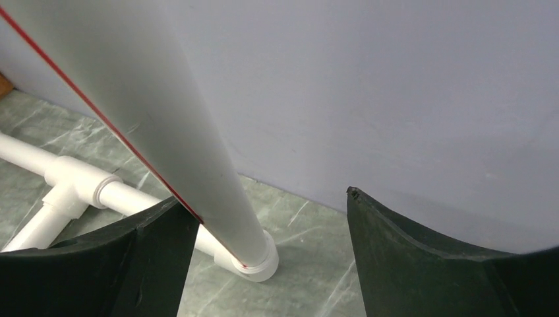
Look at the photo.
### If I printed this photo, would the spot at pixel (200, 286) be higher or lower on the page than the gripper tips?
Lower.

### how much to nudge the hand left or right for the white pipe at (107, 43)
Left 27 millimeters.

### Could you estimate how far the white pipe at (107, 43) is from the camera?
Approximately 52 millimeters.

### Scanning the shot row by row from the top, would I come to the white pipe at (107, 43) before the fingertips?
Yes.

